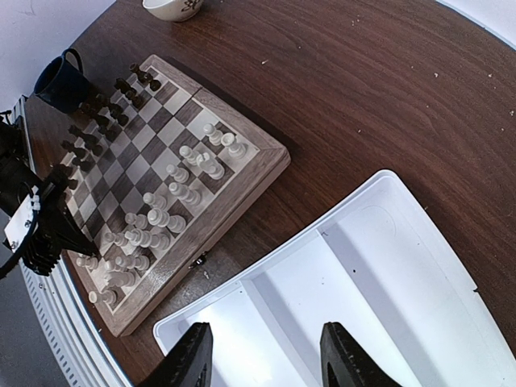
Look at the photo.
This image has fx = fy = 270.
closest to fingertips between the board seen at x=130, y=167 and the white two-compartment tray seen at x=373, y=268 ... The white two-compartment tray.
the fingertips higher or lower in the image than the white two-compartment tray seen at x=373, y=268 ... Lower.
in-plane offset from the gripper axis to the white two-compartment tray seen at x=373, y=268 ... 0.101 m right, 0.071 m down.
